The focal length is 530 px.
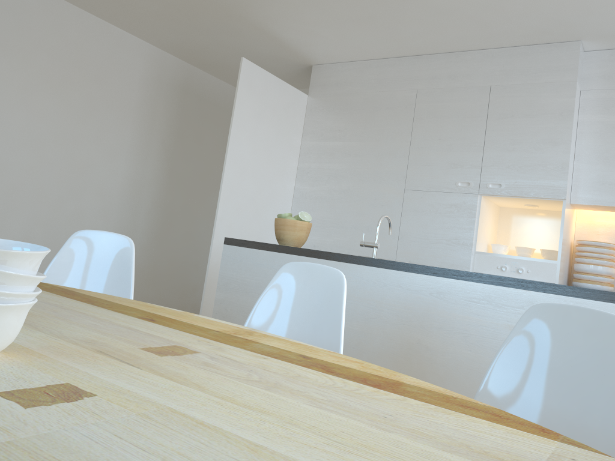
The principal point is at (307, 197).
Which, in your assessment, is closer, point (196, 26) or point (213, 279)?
point (213, 279)

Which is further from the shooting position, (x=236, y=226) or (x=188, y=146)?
(x=188, y=146)

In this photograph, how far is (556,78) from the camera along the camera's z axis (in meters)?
3.84

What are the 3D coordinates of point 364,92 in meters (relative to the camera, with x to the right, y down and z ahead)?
(0.51, -0.93, 4.71)

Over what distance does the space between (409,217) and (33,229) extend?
3.05 metres

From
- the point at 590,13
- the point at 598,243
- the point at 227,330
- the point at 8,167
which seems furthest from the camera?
the point at 8,167

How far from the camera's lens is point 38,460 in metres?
0.45

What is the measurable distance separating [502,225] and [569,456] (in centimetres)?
399

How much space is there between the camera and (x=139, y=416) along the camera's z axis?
1.95ft

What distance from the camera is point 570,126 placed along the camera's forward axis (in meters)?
3.74

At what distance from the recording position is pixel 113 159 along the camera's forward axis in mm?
4891

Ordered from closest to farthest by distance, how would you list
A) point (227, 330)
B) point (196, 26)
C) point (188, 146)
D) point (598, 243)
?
point (227, 330) → point (598, 243) → point (196, 26) → point (188, 146)

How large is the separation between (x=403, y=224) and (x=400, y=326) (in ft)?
6.79

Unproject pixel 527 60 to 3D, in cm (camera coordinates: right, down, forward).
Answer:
(165, -102, 398)

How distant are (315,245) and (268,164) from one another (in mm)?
834

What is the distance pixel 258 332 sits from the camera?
1.27 meters

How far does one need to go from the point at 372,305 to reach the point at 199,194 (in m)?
3.77

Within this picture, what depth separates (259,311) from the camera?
1791mm

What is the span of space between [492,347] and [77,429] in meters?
1.85

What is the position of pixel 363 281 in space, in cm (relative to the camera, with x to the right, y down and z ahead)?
(25, 39, 243)

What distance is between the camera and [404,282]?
7.62 ft

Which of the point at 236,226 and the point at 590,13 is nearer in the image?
the point at 590,13

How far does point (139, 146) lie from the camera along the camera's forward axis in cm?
513
